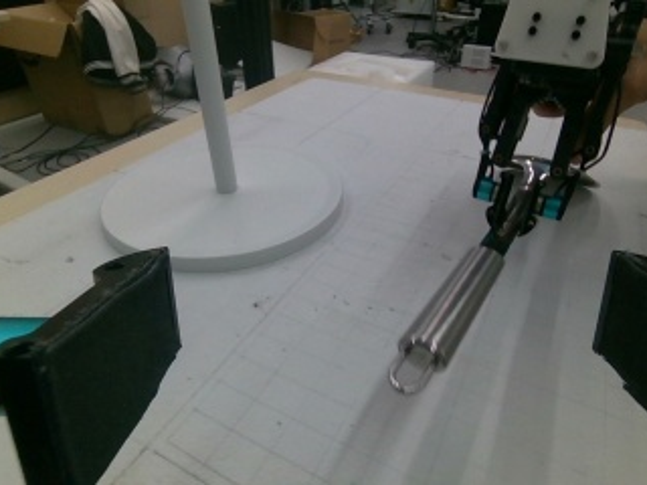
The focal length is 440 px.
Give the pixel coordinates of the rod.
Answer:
[455,304]

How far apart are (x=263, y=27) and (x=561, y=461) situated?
1494mm

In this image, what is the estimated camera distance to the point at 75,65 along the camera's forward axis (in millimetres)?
1973

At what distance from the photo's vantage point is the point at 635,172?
0.447 m

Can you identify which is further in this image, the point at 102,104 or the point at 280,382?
the point at 102,104

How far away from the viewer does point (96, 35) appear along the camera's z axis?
186.7 cm

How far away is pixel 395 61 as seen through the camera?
262.1 cm

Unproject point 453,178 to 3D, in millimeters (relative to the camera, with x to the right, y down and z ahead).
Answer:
(131, -64, 436)

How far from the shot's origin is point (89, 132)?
2.219 m

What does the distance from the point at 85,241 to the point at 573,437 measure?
0.357m

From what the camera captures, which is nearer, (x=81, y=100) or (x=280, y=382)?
(x=280, y=382)

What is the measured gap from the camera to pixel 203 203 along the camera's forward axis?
0.379m

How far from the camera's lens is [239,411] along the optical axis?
0.748 feet

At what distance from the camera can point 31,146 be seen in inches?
83.38

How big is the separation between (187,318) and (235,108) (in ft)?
1.446

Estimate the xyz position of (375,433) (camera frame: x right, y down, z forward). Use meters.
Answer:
(0.026, 0.095, 0.216)

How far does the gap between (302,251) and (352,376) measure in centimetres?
12.2

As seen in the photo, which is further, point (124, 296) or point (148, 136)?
point (148, 136)
